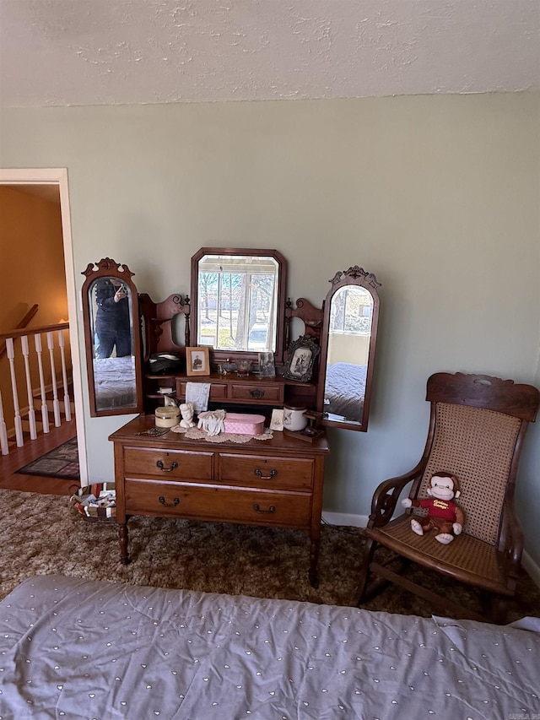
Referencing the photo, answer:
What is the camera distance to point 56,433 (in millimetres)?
3812

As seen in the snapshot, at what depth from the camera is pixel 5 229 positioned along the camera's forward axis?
4.03 m

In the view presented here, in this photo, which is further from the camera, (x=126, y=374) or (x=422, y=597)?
(x=126, y=374)

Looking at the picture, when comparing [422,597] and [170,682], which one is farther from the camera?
[422,597]

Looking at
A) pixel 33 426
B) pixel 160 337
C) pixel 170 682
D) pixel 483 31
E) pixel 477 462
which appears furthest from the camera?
pixel 33 426

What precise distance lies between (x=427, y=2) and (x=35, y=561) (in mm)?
3096

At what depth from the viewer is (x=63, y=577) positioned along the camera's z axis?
1184mm

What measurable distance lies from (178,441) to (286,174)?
160 cm

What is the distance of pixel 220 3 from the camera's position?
1382 mm

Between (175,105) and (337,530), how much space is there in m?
2.74

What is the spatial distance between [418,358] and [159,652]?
1.90m

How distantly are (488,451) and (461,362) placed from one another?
54 cm

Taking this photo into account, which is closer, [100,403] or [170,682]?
[170,682]

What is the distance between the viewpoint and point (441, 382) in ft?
6.79

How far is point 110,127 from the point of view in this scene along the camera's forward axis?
2.27 metres

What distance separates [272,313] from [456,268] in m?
1.07

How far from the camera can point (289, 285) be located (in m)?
2.27

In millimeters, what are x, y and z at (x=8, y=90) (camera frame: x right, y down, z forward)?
(-1430, -1474, 2094)

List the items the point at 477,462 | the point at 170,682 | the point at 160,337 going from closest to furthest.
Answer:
the point at 170,682
the point at 477,462
the point at 160,337

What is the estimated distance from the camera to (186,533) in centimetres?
237

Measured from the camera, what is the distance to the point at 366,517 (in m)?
2.48

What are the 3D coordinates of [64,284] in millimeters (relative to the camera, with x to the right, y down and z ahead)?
(-2724, -1007, 5070)

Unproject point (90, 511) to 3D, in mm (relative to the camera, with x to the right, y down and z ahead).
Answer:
(-1139, 960, 2430)
